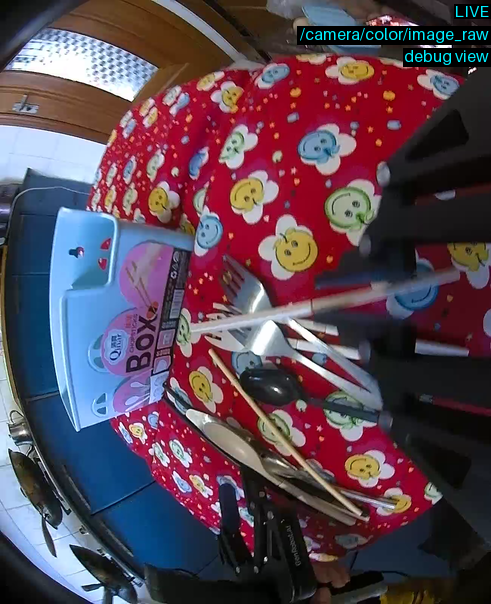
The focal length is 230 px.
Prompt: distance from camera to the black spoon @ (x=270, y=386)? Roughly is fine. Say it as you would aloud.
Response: one hundred forty-two millimetres

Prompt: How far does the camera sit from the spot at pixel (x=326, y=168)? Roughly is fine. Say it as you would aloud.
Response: one hundred twenty-four millimetres

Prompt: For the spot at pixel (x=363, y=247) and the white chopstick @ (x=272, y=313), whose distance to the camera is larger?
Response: the white chopstick @ (x=272, y=313)

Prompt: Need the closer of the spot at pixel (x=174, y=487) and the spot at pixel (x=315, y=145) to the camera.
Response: the spot at pixel (x=315, y=145)

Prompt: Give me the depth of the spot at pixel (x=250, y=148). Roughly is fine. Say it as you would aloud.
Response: one hundred forty-seven millimetres

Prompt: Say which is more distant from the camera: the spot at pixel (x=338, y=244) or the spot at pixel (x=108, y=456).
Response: the spot at pixel (x=108, y=456)

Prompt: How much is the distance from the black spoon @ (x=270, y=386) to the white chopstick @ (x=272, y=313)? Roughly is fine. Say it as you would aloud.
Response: forty-eight millimetres

